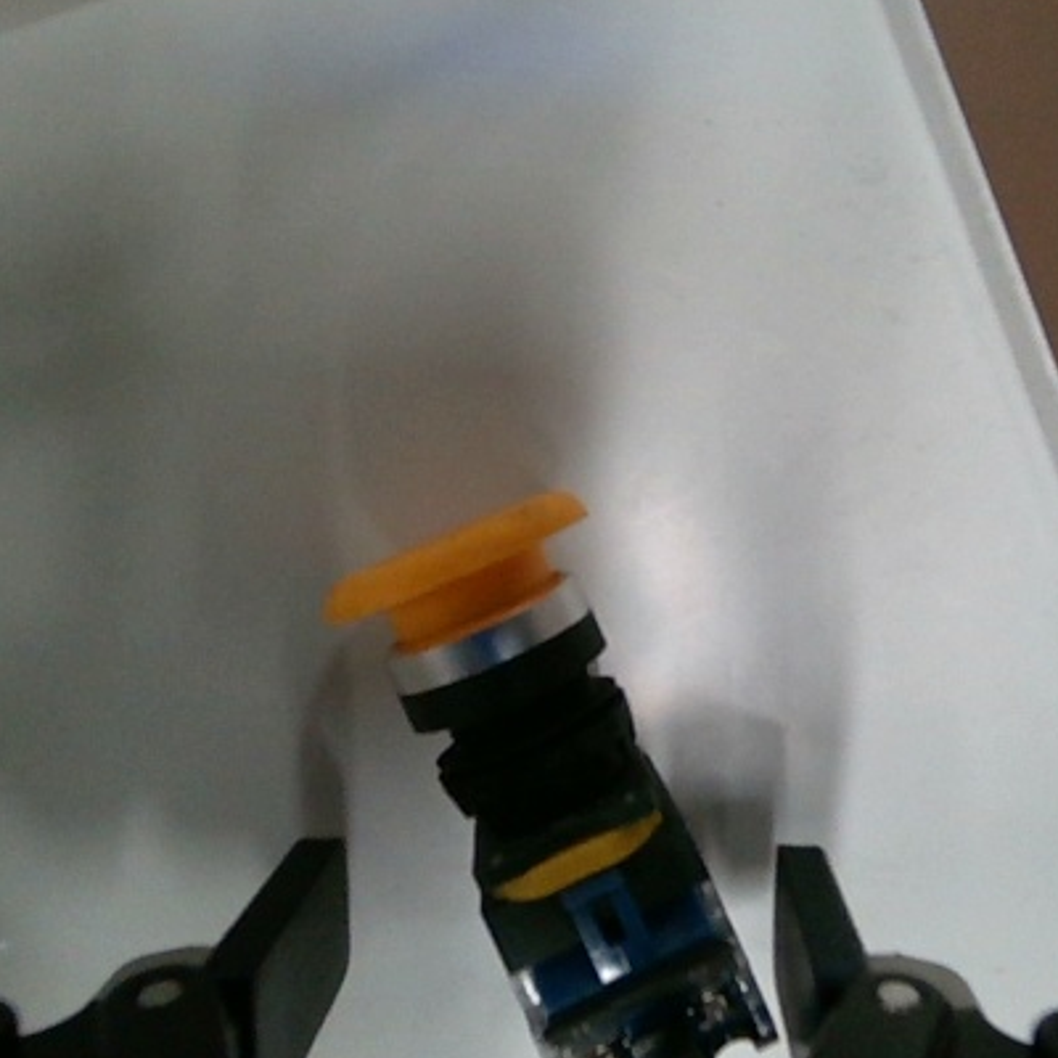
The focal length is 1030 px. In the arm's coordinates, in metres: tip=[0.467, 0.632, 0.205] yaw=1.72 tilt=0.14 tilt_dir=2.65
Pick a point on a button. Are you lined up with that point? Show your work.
Button: at (538, 768)
Where the gripper would land: (568, 892)
Gap right in the picture ~ -0.004 m
Gap up in the picture ~ 0.027 m
Picture right, in the arm's axes = (cos(yaw), sin(yaw)) = (cos(1.72), sin(1.72)) = (-0.149, 0.989)
Picture up, in the arm's axes = (-sin(yaw), cos(yaw)) = (-0.989, -0.149)
Move = gap right * picture right + gap up * picture up = -0.004 * (-0.149, 0.989) + 0.027 * (-0.989, -0.149) = (-0.026, -0.008) m
New position = tip + move = (0.467, 0.632) + (-0.026, -0.008) = (0.441, 0.624) m
Distance to move = sqrt((-0.026)**2 + (-0.008)**2) = 0.027 m
Lined up (within 0.02 m)? 0.027 >= 0.02, so no
